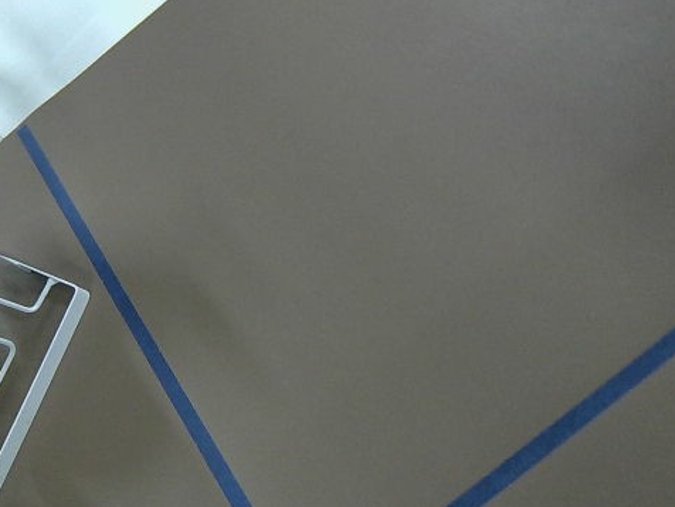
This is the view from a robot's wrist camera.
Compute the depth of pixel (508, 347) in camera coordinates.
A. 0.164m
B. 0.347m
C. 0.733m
B.
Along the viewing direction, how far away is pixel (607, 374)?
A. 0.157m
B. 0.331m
B.
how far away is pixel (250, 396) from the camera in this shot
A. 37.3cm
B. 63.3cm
A.
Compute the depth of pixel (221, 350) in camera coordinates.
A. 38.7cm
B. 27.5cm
A.
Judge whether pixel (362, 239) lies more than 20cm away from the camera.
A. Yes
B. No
A.
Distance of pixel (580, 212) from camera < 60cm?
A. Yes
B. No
A.
